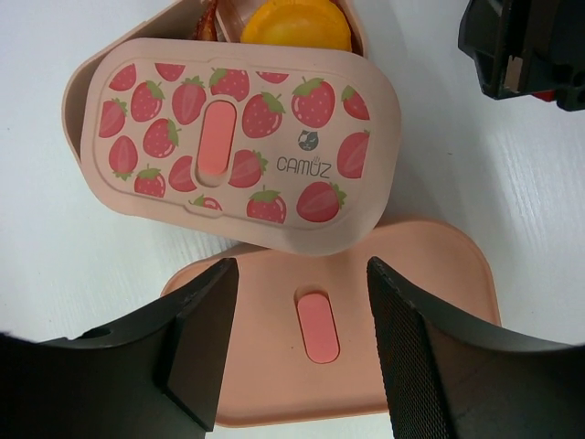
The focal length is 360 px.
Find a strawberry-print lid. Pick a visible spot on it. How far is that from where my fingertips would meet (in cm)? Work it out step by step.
Where the fingertips would meet: pixel (299, 266), depth: about 14.9 cm
Strawberry-print lid: pixel (303, 157), depth: about 17.7 cm
Ahead = object depth - fingertip depth = 17.7 - 14.9 = 2.8 cm
Right of the fingertips: about 0.2 cm
Down from the fingertips: about -5.0 cm
Distance = sqrt(ahead^2 + right^2 + down^2) = sqrt(2.8^2 + 0.2^2 + (-5.0)^2) = 5.7 cm
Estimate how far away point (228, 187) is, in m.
0.189
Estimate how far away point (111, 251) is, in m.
0.275
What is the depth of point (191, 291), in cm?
10.6
